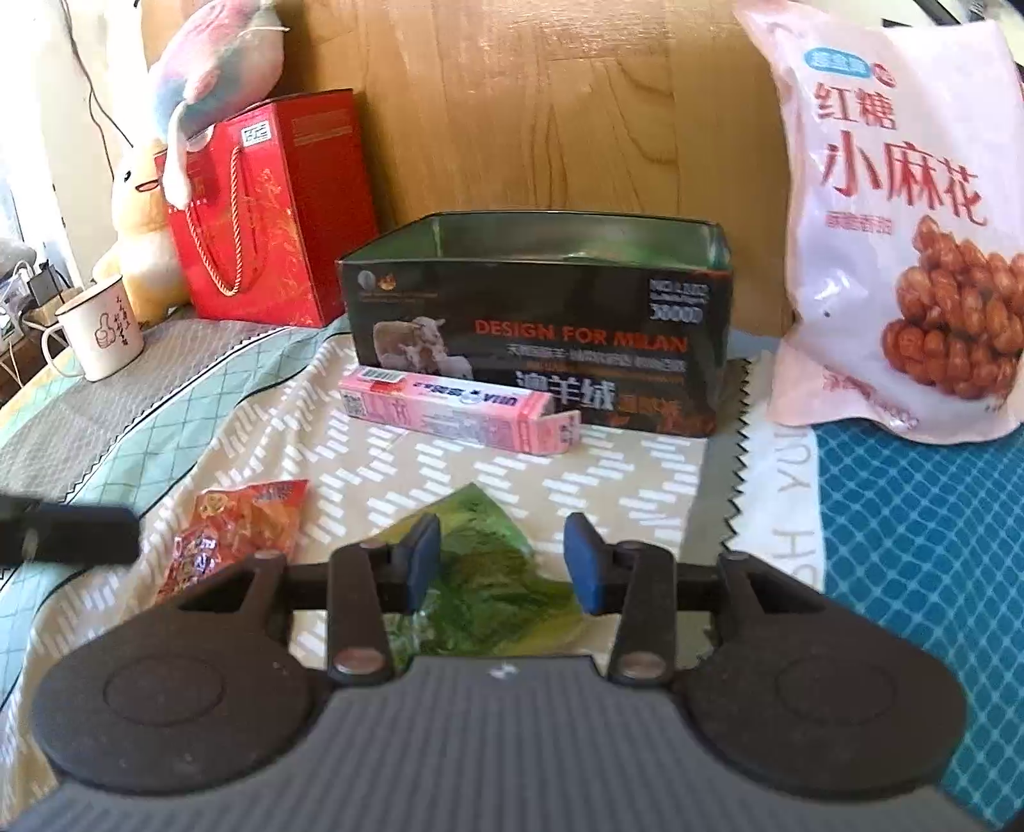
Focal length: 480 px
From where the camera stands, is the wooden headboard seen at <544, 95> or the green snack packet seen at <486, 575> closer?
The green snack packet, I think.

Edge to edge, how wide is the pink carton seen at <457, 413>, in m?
Probably around 0.030 metres.

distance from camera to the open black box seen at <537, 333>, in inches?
Roughly 8.7 inches.

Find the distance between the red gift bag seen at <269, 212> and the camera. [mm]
Its depth is about 329 millimetres.

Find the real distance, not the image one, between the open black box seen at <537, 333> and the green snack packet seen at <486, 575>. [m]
It comes to 0.115 metres.

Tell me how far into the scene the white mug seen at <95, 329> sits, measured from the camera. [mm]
337 millimetres from the camera.

